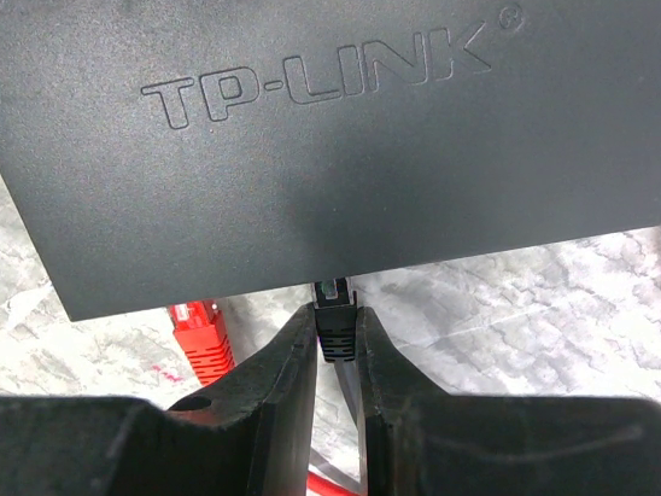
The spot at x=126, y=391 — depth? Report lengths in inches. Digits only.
6.8
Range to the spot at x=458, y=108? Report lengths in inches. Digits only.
4.1
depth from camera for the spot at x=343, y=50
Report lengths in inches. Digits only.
4.0
